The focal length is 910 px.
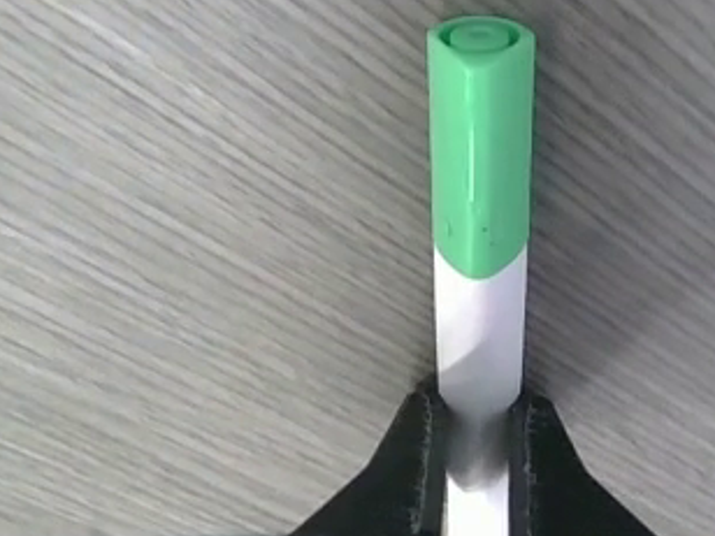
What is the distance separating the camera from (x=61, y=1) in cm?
11.3

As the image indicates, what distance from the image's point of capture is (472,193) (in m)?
0.110

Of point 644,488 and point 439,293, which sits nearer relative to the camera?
point 439,293

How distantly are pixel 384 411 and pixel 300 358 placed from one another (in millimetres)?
18

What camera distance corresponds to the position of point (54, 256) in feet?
0.455

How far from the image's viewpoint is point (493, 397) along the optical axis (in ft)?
0.441

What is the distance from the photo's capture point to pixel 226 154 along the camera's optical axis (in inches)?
4.86

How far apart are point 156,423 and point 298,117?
0.067 metres

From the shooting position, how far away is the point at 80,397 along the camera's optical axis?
6.23 inches

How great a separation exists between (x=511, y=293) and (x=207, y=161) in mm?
44

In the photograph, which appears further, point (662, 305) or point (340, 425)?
point (340, 425)

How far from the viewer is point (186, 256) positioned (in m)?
0.136

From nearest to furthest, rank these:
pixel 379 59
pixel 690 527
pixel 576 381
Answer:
pixel 379 59
pixel 576 381
pixel 690 527

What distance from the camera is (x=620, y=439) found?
0.494 ft

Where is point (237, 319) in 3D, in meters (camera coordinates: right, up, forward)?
(-0.018, -0.008, 0.142)

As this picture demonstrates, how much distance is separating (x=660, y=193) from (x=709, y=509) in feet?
0.242

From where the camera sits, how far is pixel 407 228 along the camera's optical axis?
0.128 meters

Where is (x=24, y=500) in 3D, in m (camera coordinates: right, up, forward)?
(-0.061, -0.043, 0.179)

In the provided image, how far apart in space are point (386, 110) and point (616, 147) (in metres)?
0.030

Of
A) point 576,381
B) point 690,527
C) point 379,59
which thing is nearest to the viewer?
point 379,59

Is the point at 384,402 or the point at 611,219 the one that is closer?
the point at 611,219

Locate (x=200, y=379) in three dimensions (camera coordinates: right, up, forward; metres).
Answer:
(-0.025, -0.018, 0.152)
